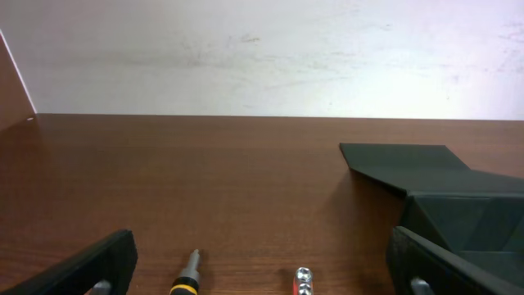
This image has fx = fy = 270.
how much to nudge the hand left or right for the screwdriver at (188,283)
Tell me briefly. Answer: Roughly 6.7 cm to the left.
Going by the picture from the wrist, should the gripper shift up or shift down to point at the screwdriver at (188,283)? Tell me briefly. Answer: It has to go down to point at the screwdriver at (188,283).
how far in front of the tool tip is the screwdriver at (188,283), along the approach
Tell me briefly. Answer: Looks like 9.1 cm.
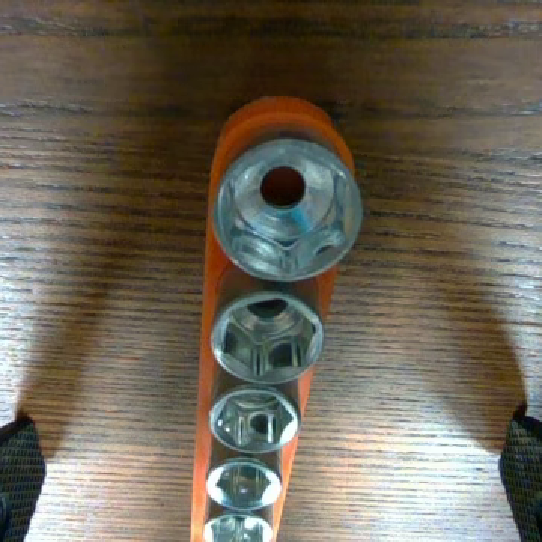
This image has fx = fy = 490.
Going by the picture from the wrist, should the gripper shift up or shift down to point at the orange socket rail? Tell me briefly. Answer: It has to go up to point at the orange socket rail.
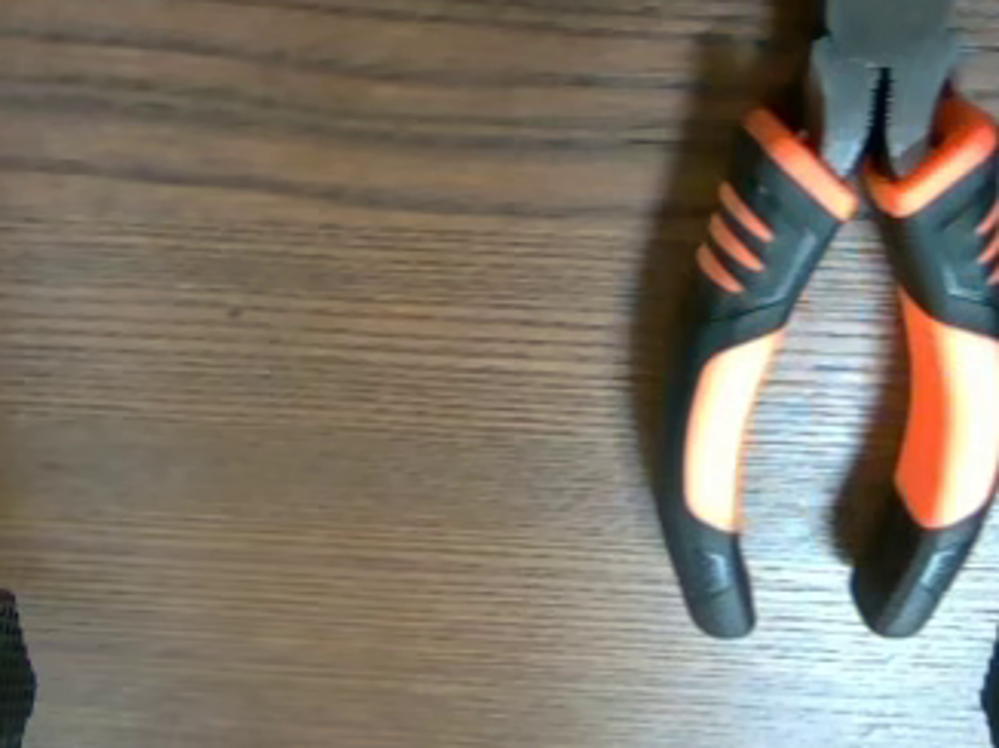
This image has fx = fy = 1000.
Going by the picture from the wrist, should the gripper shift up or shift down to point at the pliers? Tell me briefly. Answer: It has to go up to point at the pliers.
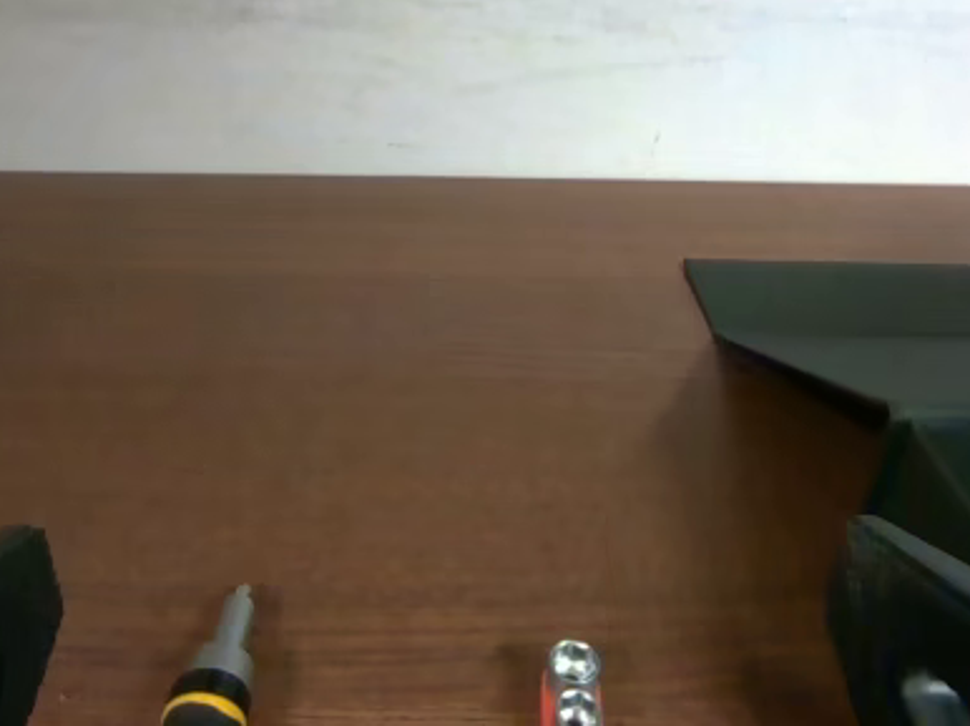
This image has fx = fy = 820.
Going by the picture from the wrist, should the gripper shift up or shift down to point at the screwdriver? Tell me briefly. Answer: It has to go down to point at the screwdriver.
